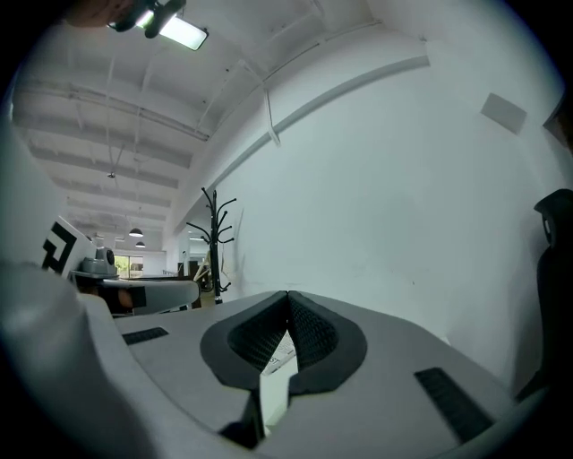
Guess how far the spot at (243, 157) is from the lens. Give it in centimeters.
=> about 120.2 cm
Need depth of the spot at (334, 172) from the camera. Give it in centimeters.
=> about 65.0 cm
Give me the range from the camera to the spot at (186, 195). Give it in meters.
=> about 2.557 m
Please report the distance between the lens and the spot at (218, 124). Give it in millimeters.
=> about 1917 mm
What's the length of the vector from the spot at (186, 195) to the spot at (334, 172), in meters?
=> about 3.111 m
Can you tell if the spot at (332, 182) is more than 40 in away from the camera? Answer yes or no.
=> no
